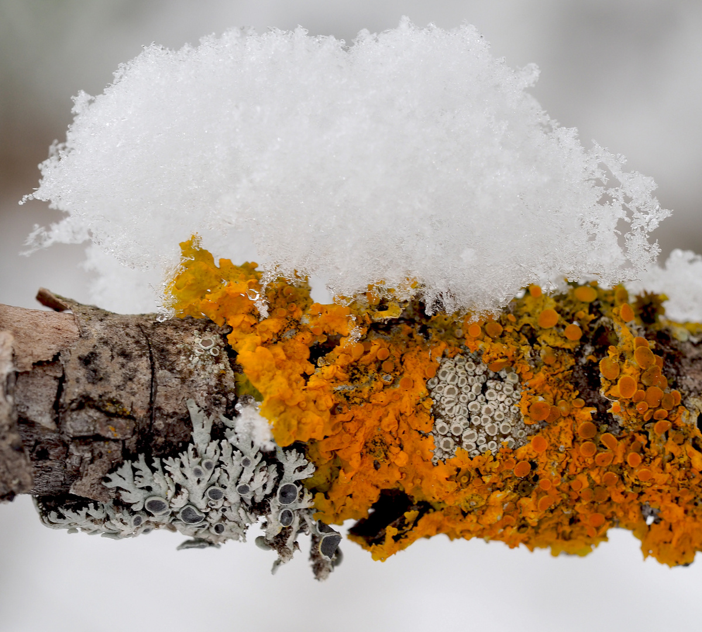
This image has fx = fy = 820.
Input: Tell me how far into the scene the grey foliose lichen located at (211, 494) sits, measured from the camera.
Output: Roughly 2.7in.
